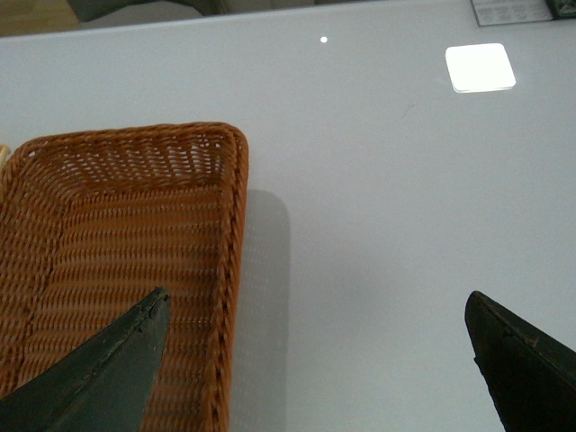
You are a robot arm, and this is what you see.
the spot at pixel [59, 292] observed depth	0.344 m
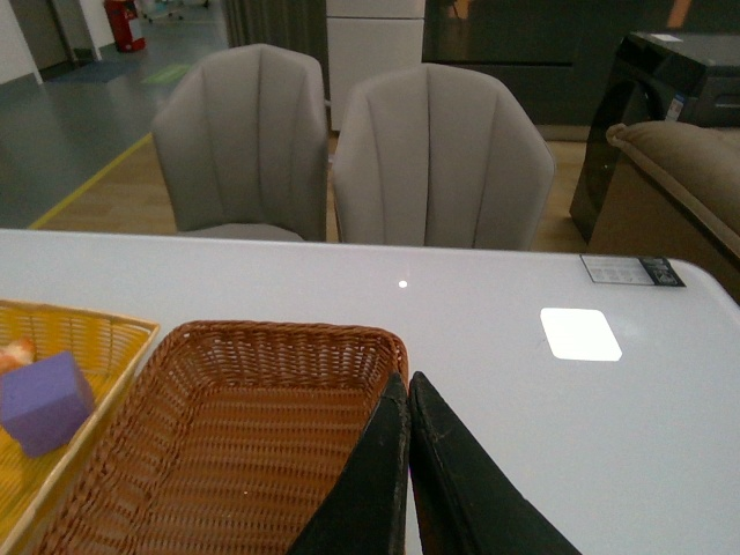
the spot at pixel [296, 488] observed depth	0.406 m
